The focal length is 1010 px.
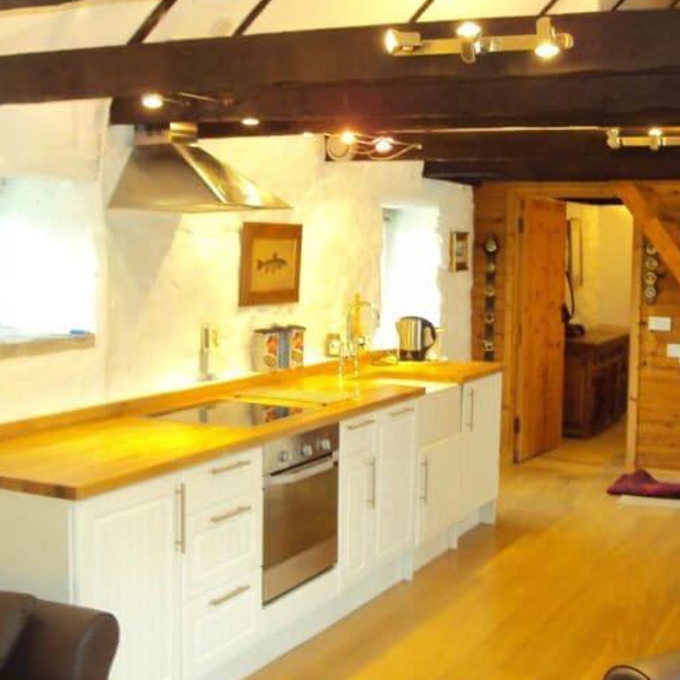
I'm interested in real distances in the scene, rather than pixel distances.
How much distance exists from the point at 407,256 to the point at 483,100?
338cm

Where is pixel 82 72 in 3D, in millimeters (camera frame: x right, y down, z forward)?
(-809, -839, 3180)

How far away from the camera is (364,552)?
4.43 meters

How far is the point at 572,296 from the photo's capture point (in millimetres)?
9279

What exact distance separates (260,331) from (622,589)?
2100mm

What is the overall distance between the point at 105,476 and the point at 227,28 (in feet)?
6.02

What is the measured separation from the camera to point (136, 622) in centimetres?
312

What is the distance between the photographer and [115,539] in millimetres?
3014

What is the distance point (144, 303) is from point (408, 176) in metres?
2.55

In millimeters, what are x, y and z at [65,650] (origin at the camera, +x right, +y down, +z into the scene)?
(-680, 770, 2550)

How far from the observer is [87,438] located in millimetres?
3496

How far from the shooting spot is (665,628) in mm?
4274

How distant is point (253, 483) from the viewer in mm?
3645

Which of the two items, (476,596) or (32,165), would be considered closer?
(32,165)

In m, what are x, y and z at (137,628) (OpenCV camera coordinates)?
(-0.62, 0.88, 3.13)

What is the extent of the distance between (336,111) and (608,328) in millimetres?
6594

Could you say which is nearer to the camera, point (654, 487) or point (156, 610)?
point (156, 610)

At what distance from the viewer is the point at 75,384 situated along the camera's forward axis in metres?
3.77

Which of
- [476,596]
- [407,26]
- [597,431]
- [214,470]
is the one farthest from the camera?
[597,431]

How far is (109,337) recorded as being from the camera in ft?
12.8

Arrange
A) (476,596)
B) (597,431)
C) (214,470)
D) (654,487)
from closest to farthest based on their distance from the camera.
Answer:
1. (214,470)
2. (476,596)
3. (654,487)
4. (597,431)

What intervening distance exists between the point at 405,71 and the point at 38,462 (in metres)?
1.62

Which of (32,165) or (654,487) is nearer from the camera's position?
(32,165)
